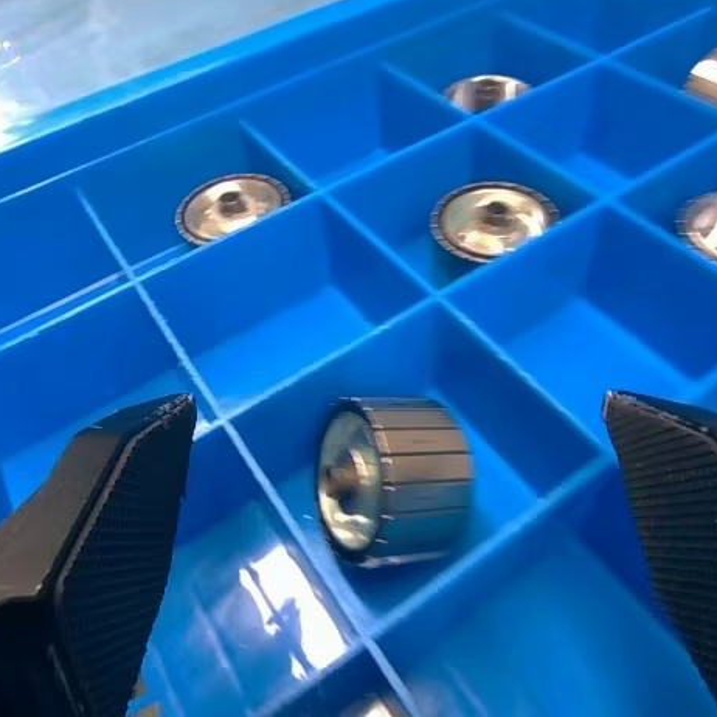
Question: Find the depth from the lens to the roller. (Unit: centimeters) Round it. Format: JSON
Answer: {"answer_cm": 12}

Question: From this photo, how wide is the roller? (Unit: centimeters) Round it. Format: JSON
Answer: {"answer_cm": 4}

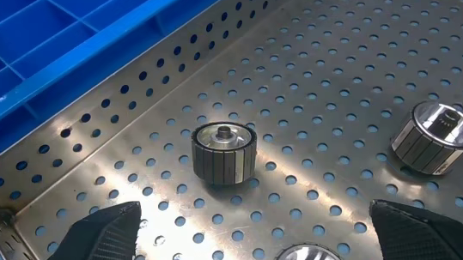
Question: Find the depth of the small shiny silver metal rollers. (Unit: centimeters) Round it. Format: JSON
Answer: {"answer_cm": 19}

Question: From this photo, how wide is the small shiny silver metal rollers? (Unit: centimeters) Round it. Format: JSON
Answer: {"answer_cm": 4}

